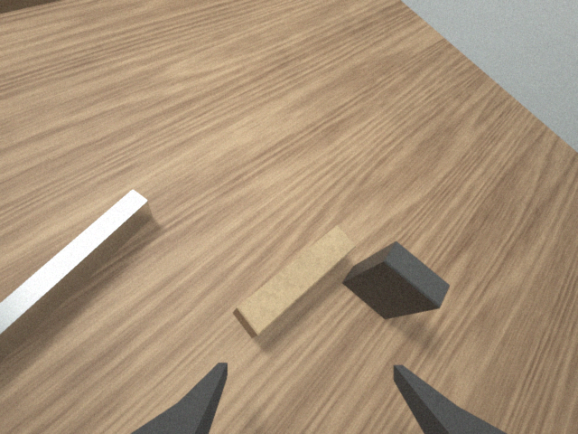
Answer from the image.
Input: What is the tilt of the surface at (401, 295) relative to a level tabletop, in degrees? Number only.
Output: 90
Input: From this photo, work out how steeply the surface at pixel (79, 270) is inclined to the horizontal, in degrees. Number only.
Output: 90
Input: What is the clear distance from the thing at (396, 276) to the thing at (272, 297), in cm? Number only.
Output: 0.9
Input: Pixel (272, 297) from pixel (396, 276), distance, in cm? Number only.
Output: 6.2
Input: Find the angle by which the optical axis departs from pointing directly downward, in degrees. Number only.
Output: 29
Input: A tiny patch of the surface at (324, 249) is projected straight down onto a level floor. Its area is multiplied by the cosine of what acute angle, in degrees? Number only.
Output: 0
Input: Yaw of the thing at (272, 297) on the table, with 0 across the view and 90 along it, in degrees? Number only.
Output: 42
